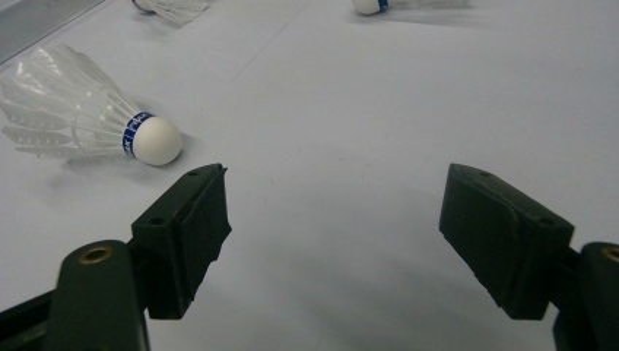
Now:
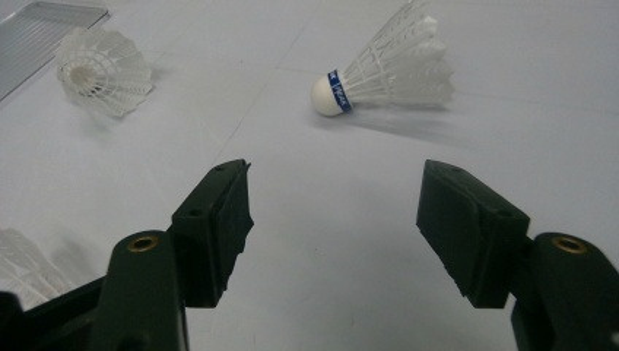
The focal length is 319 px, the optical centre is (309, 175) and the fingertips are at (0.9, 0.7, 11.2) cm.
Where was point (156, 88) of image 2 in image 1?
[211, 7]
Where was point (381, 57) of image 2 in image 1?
out of view
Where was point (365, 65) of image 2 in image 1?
out of view
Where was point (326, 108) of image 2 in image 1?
[366, 3]
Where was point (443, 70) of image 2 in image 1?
out of view
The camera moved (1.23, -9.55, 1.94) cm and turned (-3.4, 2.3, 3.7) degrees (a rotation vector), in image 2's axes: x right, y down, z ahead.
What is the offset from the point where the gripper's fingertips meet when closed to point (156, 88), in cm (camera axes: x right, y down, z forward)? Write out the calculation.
Match in image 1: (211, 7)
Lens distortion: small
With the camera's turn undone = (211, 7) rotated by (3.4, -2.3, -3.7) degrees = (181, -13)
Parallax in y = -13 - 88 = -101 px
Pixels from centre = -13 - 175 = -188 px
Depth = (focal length * move down - pixels from centre * move ahead) / parallax = (319 * (-9.55) - (-188) * 1.94) / (-101) = (-3046.45 - (-364.72)) / (-101) = -2681.73 / (-101) = 26.6 cm
Right of the camera = (x - centre x) * depth / focal length = (156 - 309) * 26.6 / 319 = -12.8 cm
Down from the camera = (y - centre y) * depth / focal length = (88 - 175) * 26.6 / 319 = -7.3 cm
From the fingertips = (right, down, depth) - fingertips = (-12.8, -7.3, 26.6) - (0.9, 0.7, 11.2) = (-13.7, -8.0, 15.4) cm
Would closing now pinch that exact spot? no
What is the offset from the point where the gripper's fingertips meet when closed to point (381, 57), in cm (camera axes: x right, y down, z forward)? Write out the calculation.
Match in image 1: out of view, so can't triangulate
Depth: about 17.3 cm
Right of the camera = (x - centre x) * depth / focal length = (381 - 309) * 17.3 / 319 = 3.9 cm
Down from the camera = (y - centre y) * depth / focal length = (57 - 175) * 17.3 / 319 = -6.4 cm
From the fingertips = (right, down, depth) - fingertips = (3.9, -6.4, 17.3) - (0.9, 0.7, 11.2) = (3.0, -7.1, 6.1) cm
Would closing now pinch that exact spot? no
